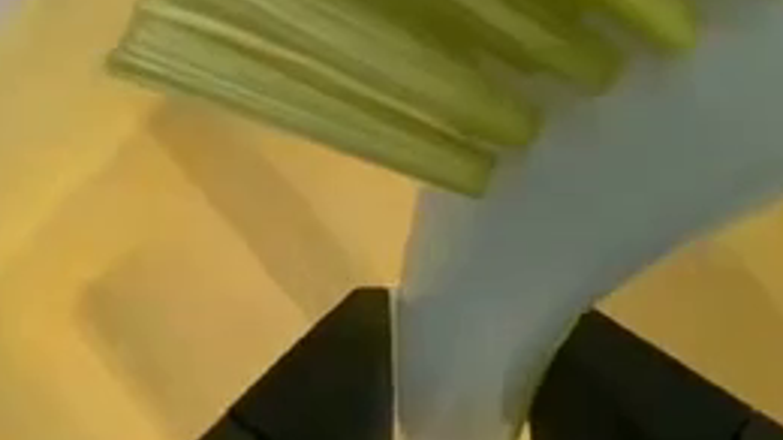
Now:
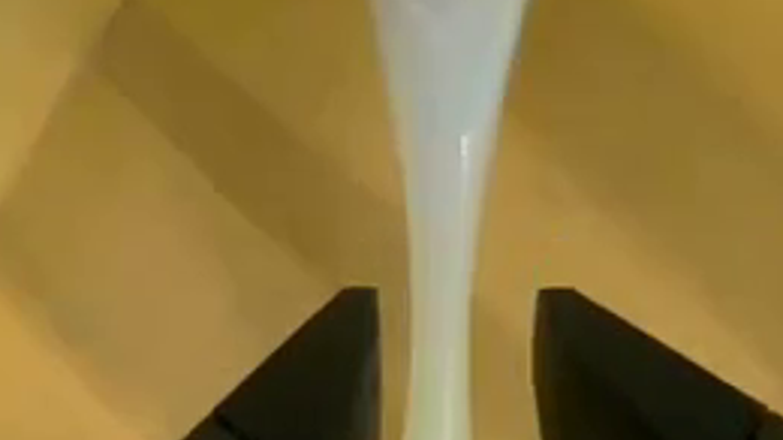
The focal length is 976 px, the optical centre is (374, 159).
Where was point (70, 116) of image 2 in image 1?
[166, 209]
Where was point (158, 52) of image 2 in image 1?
[238, 166]
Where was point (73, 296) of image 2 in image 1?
[152, 353]
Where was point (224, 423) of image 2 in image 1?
on the gripper
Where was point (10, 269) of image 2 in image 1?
[106, 326]
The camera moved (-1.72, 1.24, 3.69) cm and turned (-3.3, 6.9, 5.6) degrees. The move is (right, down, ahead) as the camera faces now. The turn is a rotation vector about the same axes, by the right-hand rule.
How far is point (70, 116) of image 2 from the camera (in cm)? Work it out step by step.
Match in image 1: (166, 209)
Lens distortion: small
With the camera's turn undone = (166, 209) rotated by (3.3, -6.9, -5.6) degrees = (43, 180)
Shift in y = 180 - 116 = 64 px
Pixels from centre = 180 - 159 = 21 px
Depth = (focal length * move down - pixels from centre * move ahead) / shift = (976 * 1.24 - 21 * 3.69) / 64 = (1210.24 - 77.49) / 64 = 1132.75 / 64 = 17.7 cm
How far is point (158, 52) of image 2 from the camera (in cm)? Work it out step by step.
Match in image 1: (238, 166)
Lens distortion: small
With the camera's turn undone = (238, 166) rotated by (3.3, -6.9, -5.6) degrees = (114, 129)
Shift in y = 129 - 52 = 77 px
Pixels from centre = 129 - 159 = -30 px
Depth = (focal length * move down - pixels from centre * move ahead) / shift = (976 * 1.24 - (-30) * 3.69) / 77 = (1210.24 - (-110.7)) / 77 = 1320.94 / 77 = 17.2 cm
